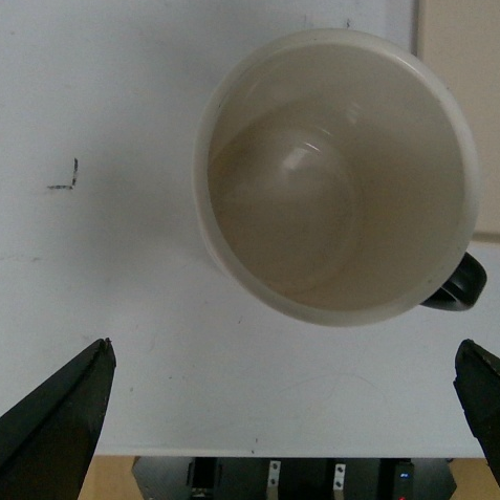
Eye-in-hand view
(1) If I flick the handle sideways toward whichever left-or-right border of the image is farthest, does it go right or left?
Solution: left
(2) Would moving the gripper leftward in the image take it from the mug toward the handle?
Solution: no
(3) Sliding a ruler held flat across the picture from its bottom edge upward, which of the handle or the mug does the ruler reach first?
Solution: the handle
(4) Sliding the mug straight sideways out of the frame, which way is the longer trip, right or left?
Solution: left
